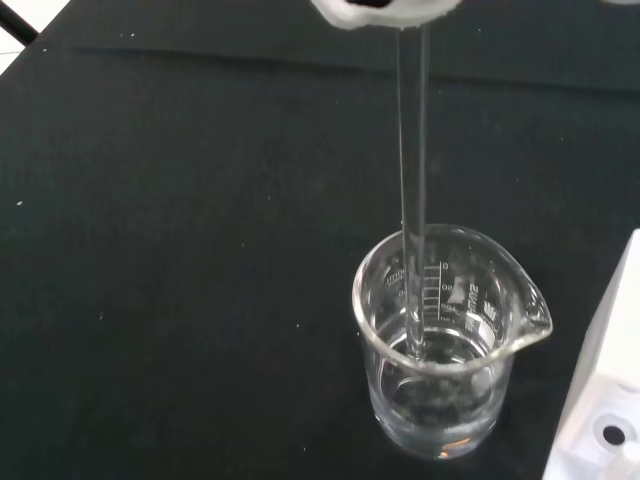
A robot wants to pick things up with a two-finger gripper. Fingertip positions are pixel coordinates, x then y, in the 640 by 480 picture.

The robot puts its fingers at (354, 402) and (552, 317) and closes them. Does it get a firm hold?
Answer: Yes

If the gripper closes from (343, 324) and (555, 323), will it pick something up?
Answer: Yes

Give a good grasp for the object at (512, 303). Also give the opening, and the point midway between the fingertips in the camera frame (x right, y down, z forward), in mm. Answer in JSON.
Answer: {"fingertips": [[340, 318], [562, 339]], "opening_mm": 90, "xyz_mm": [52, 37, 255]}

